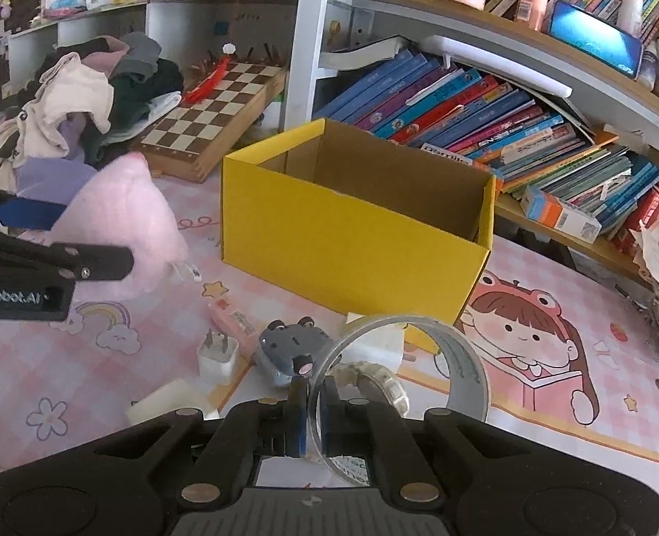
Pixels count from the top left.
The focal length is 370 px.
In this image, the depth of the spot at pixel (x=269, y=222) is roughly 328 mm.
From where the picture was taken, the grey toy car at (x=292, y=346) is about 247 mm away.
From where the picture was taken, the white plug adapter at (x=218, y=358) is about 252 mm away.
